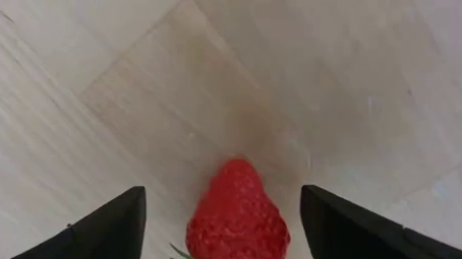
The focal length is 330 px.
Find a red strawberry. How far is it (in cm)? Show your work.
Pixel: (237, 239)
Edge pixels: (200, 199), (288, 243)
Size in the image = √((288 − 200)² + (243 − 199)²) = 98 px
Physical size ≈ 3.0 cm
Depth = focal length × physical size ÷ size in the image = 330 × 3.0 ÷ 98 = 10.1 cm
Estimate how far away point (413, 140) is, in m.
0.107
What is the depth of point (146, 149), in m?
0.113
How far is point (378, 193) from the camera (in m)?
0.116
